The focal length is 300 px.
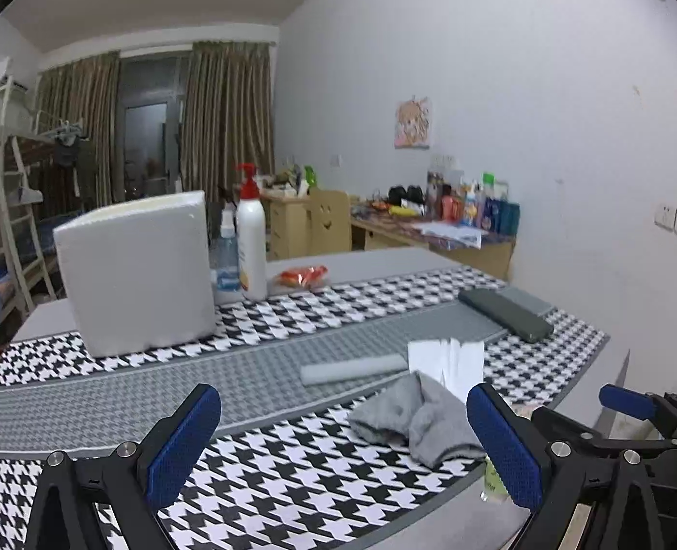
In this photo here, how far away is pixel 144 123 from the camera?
9.274ft

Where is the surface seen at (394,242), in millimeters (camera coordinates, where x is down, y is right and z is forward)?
(-112, 192, 1013)

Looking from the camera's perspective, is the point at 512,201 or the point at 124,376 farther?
the point at 512,201

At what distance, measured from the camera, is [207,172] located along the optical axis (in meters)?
3.304

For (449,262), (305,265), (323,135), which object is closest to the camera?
(305,265)

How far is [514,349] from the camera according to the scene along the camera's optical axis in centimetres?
32.5

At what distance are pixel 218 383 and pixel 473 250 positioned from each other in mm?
913

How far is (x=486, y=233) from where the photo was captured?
42.17 inches

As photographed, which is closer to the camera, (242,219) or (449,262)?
(242,219)

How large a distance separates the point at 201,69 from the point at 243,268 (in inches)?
151.55

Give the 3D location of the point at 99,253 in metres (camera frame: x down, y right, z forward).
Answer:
(-0.027, -0.243, 0.231)

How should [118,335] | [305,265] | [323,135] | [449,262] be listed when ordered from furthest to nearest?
[323,135] > [449,262] > [305,265] > [118,335]

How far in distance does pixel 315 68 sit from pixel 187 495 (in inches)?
124.37

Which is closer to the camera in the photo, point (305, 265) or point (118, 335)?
point (118, 335)

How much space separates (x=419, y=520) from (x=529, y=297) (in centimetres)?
48.9

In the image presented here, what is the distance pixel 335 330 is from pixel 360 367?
0.290 feet

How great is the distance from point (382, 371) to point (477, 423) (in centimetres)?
19.5

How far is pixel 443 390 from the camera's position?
0.230 m

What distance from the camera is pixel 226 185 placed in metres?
3.488

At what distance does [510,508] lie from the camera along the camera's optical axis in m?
0.132

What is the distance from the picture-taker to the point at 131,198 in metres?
3.055

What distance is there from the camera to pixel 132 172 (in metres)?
2.960

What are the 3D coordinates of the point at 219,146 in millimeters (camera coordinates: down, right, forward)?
(-1629, -1489, 3294)
